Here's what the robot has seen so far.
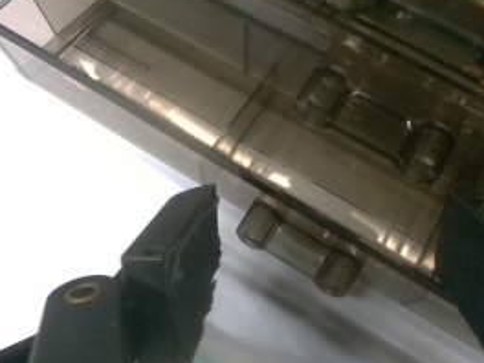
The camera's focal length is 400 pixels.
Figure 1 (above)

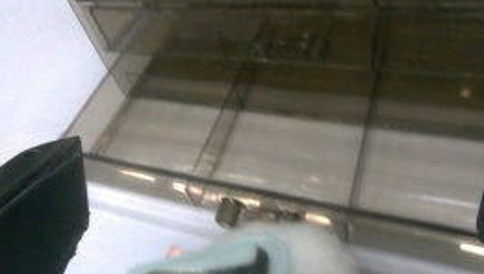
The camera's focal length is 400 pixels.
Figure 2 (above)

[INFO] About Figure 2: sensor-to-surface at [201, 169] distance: 21.0cm
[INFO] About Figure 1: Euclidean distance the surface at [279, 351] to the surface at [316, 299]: 1.9cm
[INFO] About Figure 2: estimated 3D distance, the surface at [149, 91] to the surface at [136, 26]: 5.6cm
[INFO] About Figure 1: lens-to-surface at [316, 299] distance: 12.1cm
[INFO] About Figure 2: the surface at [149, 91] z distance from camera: 25.8cm
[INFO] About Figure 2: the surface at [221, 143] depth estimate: 21.9cm
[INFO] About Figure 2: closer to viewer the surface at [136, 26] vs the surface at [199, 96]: the surface at [136, 26]
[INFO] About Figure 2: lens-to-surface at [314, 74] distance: 23.4cm
